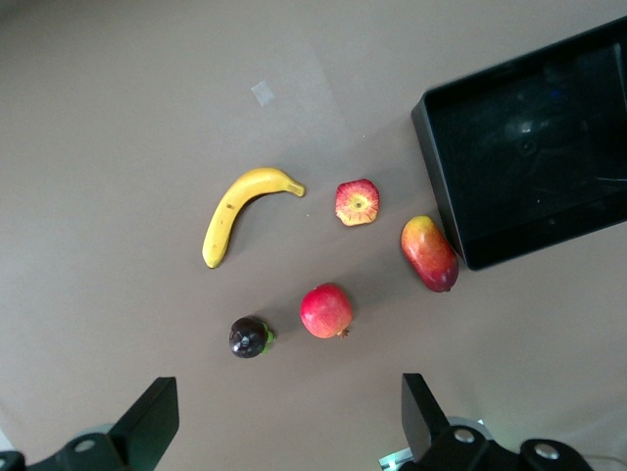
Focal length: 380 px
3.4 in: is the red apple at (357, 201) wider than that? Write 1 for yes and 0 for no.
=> 0
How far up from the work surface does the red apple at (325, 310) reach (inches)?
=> 2.6 in
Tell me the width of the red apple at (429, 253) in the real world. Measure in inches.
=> 2.4 in
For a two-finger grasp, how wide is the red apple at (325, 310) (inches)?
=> 3.0 in
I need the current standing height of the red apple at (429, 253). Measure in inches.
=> 2.1 in
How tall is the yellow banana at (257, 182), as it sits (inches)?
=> 1.7 in
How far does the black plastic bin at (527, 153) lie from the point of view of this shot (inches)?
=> 22.2 in
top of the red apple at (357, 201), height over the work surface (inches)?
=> 2.3 in
